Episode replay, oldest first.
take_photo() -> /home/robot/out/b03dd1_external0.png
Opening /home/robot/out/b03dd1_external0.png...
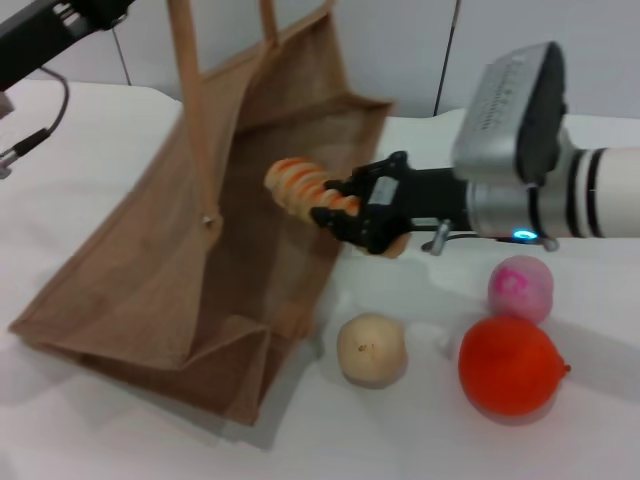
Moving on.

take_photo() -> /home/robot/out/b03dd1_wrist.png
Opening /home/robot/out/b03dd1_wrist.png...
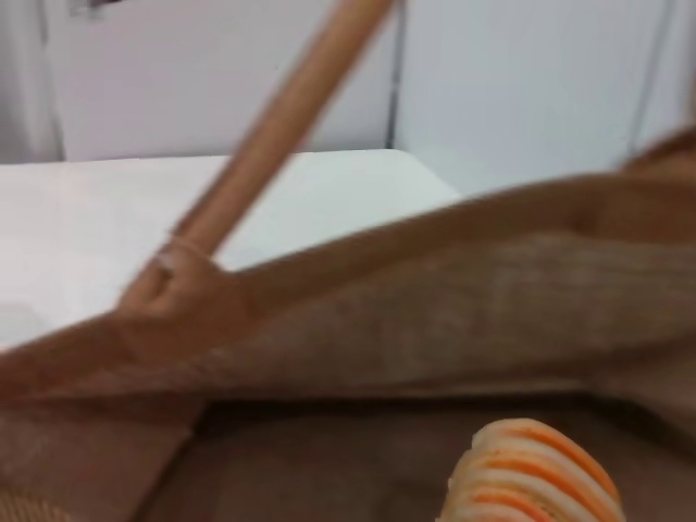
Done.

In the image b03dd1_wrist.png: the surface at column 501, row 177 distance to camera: 616 mm
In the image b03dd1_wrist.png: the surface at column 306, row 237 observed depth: 587 mm
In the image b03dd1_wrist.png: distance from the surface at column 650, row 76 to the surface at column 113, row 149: 543 mm
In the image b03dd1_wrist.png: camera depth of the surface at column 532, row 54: 554 mm
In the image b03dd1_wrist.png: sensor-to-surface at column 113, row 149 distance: 729 mm
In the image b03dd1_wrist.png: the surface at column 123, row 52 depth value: 686 mm
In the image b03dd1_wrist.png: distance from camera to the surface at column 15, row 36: 649 mm
